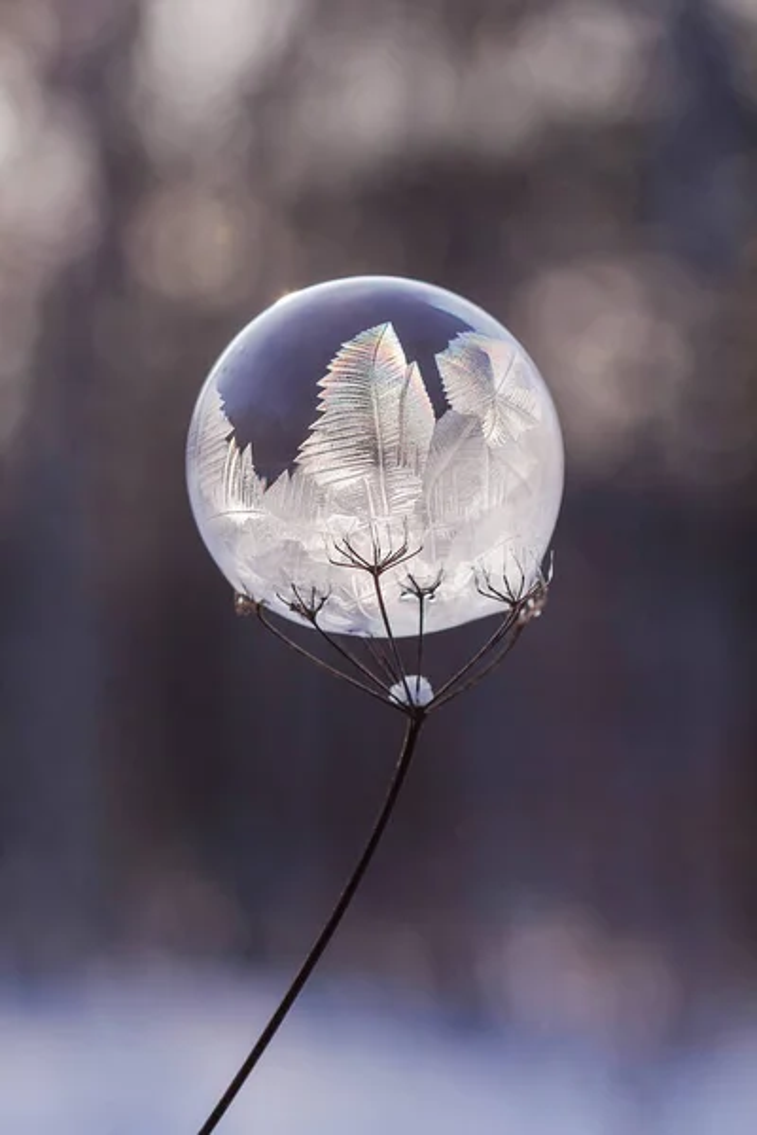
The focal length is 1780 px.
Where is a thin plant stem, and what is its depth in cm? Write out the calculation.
Location: (328, 925)
Endpoints: (207, 1134), (422, 714)
Apparent span = √((422 - 207)² + (1134 - 714)²) = 472 px
True span ≈ 6.3 cm
Distance from the camera = focal length × true span / apparent span = 1780 × 6.3 / 472 = 23.8 cm
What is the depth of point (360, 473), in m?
0.227
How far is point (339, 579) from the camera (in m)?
0.232
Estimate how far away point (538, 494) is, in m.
0.235
